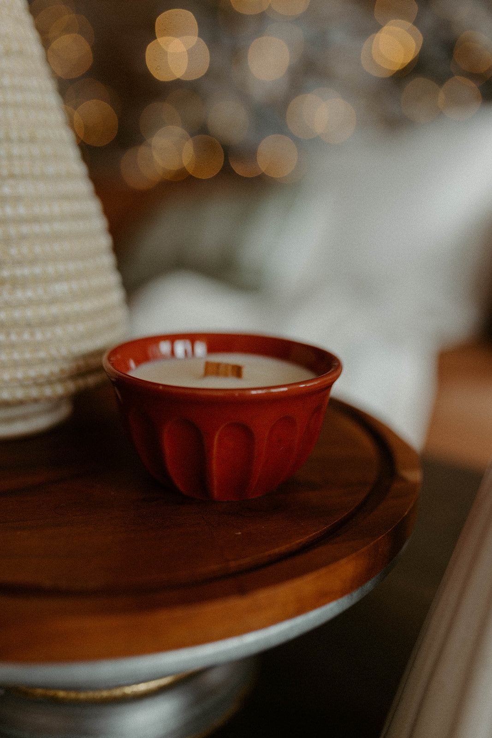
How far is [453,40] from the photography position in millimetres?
1387

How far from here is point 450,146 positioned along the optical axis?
108 cm

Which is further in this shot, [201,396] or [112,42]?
[112,42]

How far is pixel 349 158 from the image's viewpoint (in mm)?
1204

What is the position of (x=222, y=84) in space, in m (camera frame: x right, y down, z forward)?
(-0.08, -0.93, 1.70)

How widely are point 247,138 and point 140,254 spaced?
79cm

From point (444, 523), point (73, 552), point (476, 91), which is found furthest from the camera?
point (476, 91)

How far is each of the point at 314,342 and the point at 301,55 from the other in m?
1.21

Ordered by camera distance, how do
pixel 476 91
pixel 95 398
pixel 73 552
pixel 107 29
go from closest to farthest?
pixel 73 552 → pixel 95 398 → pixel 476 91 → pixel 107 29

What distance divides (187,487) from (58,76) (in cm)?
196

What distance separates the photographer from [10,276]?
331 mm

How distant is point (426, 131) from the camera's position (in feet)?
3.77

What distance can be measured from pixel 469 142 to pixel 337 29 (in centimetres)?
70

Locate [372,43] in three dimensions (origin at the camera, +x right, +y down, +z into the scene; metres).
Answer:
(0.36, -0.92, 1.47)

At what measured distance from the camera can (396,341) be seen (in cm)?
87

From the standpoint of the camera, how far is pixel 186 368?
34 centimetres

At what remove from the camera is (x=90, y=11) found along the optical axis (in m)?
1.74

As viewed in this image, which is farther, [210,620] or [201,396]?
[201,396]

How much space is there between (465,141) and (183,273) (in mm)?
642

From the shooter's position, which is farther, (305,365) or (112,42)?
(112,42)

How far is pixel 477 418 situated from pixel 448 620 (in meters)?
0.73

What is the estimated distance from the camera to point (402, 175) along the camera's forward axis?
43.7 inches

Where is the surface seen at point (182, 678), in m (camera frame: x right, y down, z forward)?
(-0.05, 0.23, 0.39)
